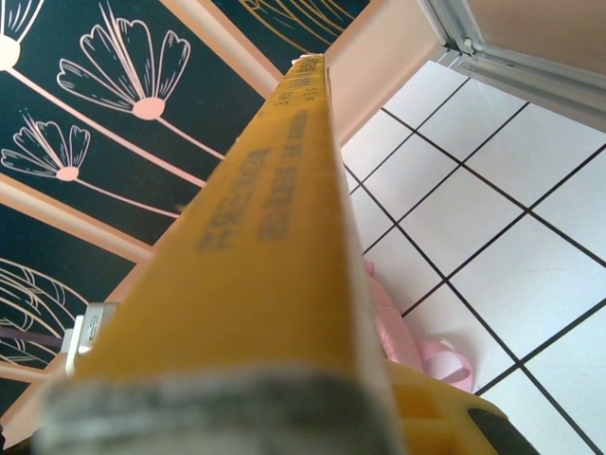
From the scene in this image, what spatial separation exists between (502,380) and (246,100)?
0.464m

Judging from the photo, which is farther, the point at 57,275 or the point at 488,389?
the point at 57,275

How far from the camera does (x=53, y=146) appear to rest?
49.7 centimetres

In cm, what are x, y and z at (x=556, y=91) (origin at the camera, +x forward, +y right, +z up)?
(38.9, 26.6, 14.7)

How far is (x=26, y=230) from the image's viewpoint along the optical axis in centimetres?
55.0

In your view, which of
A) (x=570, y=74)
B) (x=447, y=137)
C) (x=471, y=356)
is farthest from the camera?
(x=447, y=137)

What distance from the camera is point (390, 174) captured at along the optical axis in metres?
0.495

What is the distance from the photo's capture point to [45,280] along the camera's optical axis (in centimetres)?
60.5

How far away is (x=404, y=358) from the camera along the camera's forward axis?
1.088 feet

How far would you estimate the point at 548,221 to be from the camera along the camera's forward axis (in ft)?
1.092

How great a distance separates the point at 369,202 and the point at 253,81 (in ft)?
0.782

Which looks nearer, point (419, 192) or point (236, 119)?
point (419, 192)

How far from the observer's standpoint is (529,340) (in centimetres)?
30.0

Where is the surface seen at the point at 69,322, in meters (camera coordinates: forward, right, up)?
(0.667, -0.420, -0.164)

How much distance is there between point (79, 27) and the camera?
43.5 cm

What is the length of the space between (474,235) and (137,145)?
455 mm

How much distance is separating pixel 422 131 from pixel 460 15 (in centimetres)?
19.4
